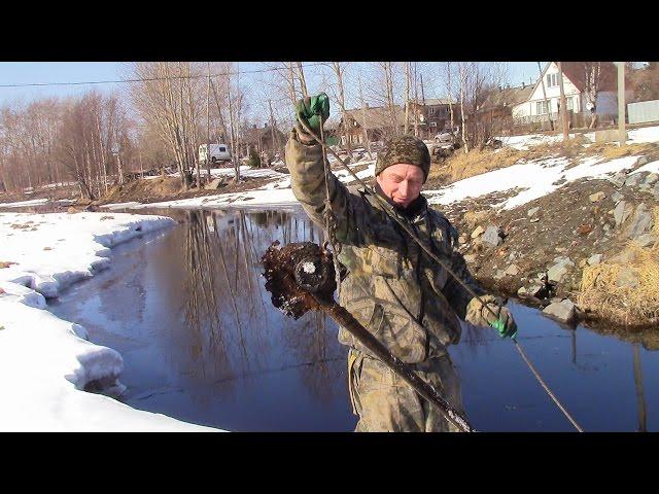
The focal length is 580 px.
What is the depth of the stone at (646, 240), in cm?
922.7
